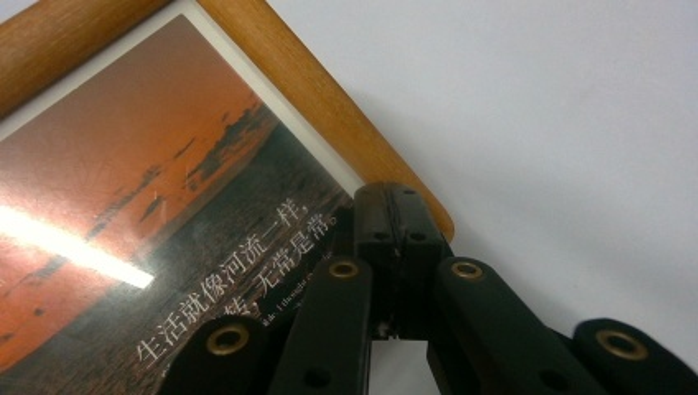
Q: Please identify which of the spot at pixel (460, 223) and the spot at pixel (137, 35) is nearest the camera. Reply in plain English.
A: Looks like the spot at pixel (137, 35).
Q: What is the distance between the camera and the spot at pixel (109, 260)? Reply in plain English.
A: Depth: 0.084 m.
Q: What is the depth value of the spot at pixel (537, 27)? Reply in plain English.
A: It's about 0.173 m away.
